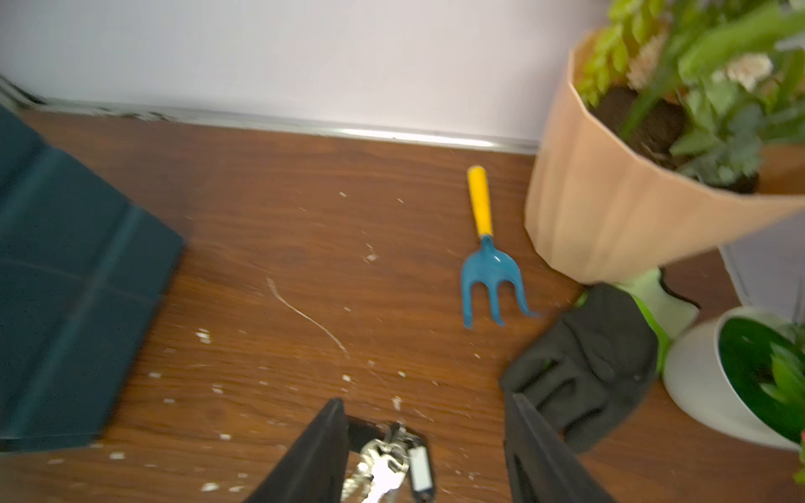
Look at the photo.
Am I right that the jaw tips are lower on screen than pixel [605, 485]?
No.
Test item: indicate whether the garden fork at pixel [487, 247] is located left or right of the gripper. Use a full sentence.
In the photo, the garden fork at pixel [487, 247] is found to the right of the gripper.
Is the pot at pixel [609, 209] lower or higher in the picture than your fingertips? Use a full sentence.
In the picture, the pot at pixel [609, 209] appears higher than the fingertips.
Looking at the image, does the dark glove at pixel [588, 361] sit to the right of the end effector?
Yes
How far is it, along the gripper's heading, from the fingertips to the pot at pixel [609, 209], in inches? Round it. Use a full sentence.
For the fingertips to be even with the pot at pixel [609, 209], the arm must advance 6 in.
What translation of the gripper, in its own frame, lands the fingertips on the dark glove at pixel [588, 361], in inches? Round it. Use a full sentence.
The hand-frame displacement from the fingertips to the dark glove at pixel [588, 361] is 7 in to the right, 5 in down and 6 in forward.
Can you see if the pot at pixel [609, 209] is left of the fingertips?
No
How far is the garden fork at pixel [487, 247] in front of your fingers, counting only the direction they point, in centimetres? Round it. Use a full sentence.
Moving straight along its axis, the tool tip reaches the level of the garden fork at pixel [487, 247] after 27 cm.
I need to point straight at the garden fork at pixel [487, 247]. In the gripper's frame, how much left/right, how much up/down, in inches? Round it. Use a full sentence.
In the gripper's own frame, pointing the fingers straight at the garden fork at pixel [487, 247] calls for a shift of 4 in to the right and 3 in down.
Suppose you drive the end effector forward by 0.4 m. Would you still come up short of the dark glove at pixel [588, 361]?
No
